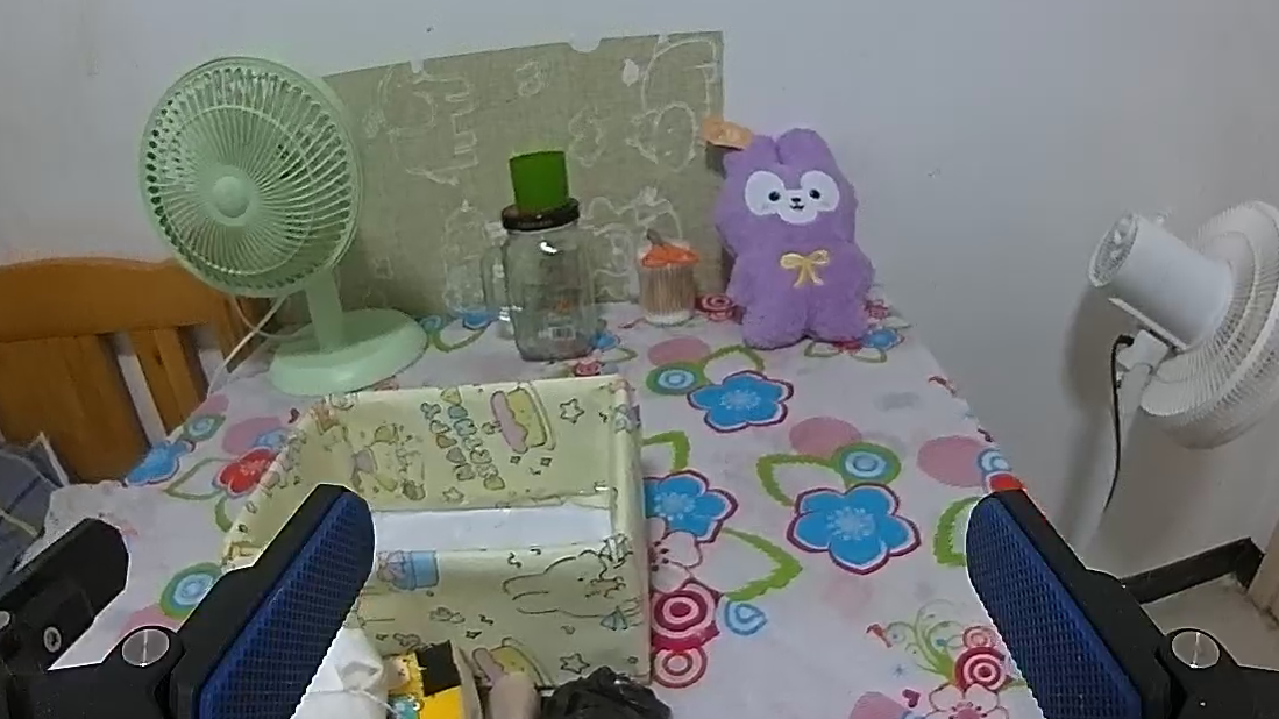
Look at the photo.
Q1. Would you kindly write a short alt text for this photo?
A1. A robot gripper reaches over a table with a floral cloth, holding a patterned box, a glass jar, a green fan and a purple plush toy.

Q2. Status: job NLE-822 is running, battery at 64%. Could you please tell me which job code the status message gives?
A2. The job code given is NLE-822.

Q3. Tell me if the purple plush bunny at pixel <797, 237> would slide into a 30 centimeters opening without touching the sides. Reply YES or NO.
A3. YES

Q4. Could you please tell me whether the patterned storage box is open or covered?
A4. The patterned storage box is open at the top.

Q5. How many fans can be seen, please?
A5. Two fans

